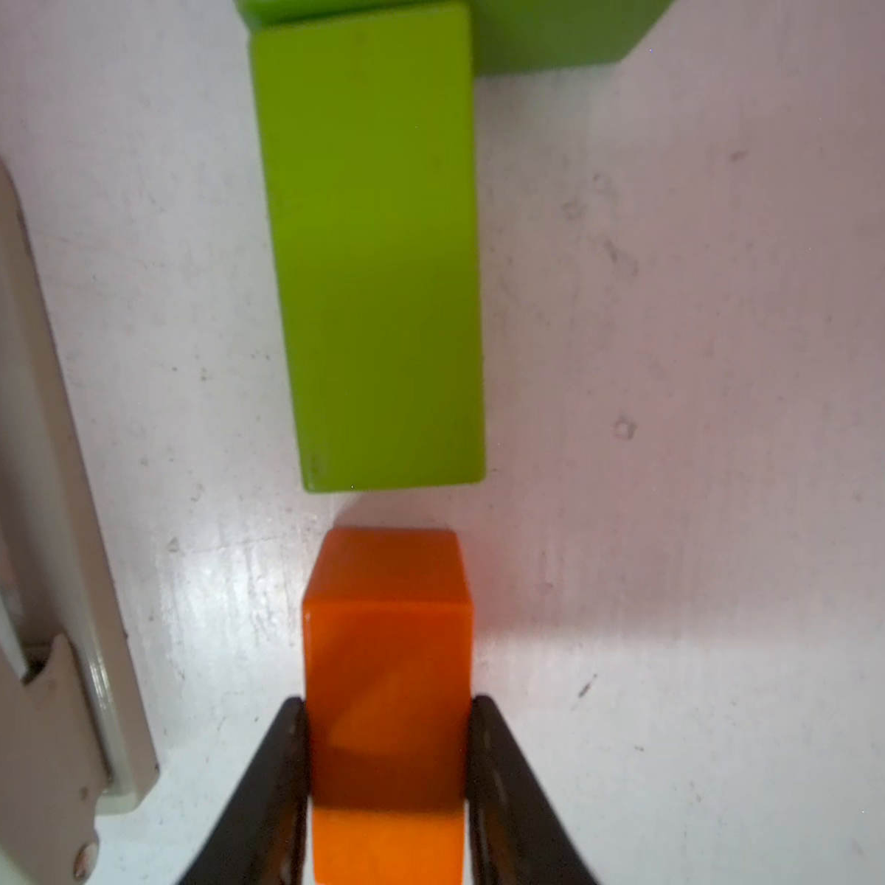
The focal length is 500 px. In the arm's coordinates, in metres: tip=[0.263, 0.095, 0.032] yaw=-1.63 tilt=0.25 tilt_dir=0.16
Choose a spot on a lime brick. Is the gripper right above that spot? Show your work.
Lime brick: at (375, 254)
Where the gripper would land: (402, 724)
Offset right in the image ≈ -0.004 m
Offset up in the image ≈ 0.079 m
Image right, in the arm's axes = (cos(yaw), sin(yaw)) = (cos(-1.63), sin(-1.63)) = (-0.059, -0.998)
Image up, in the arm's axes = (-sin(yaw), cos(yaw)) = (0.998, -0.059)
Move = offset right × image right + offset up × image up = -0.004 × (-0.059, -0.998) + 0.079 × (0.998, -0.059) = (0.079, -0.001) m
Target = tip + move = (0.263, 0.095) + (0.079, -0.001) = (0.342, 0.094) m
Length of the move = √(0.079² + (-0.001)²) = 0.079 m
Lined up (within 0.02 m)? 0.079 ≥ 0.02, so no
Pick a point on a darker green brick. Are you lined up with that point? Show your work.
Darker green brick: at (549, 31)
Where the gripper would land: (402, 724)
Offset right in the image ≈ 0.022 m
Offset up in the image ≈ 0.110 m
Image right, in the arm's axes = (cos(yaw), sin(yaw)) = (cos(-1.63), sin(-1.63)) = (-0.059, -0.998)
Image up, in the arm's axes = (-sin(yaw), cos(yaw)) = (0.998, -0.059)
Move = offset right × image right + offset up × image up = 0.022 × (-0.059, -0.998) + 0.110 × (0.998, -0.059) = (0.108, -0.028) m
Target = tip + move = (0.263, 0.095) + (0.108, -0.028) = (0.371, 0.067) m
Length of the move = √(0.108² + (-0.028)²) = 0.112 m
Lined up (within 0.02 m)? 0.112 ≥ 0.02, so no
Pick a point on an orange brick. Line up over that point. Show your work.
Orange brick: at (388, 613)
Where the gripper would land: (402, 724)
Offset right in the image ≈ -0.003 m
Offset up in the image ≈ 0.026 m
Image right, in the arm's axes = (cos(yaw), sin(yaw)) = (cos(-1.63), sin(-1.63)) = (-0.059, -0.998)
Image up, in the arm's axes = (-sin(yaw), cos(yaw)) = (0.998, -0.059)
Move = offset right × image right + offset up × image up = -0.003 × (-0.059, -0.998) + 0.026 × (0.998, -0.059) = (0.026, 0.001) m
Target = tip + move = (0.263, 0.095) + (0.026, 0.001) = (0.289, 0.096) m
Length of the move = √(0.026² + 0.001²) = 0.026 m
Lined up before moving (within 0.02 m)? 0.026 ≥ 0.02, so no
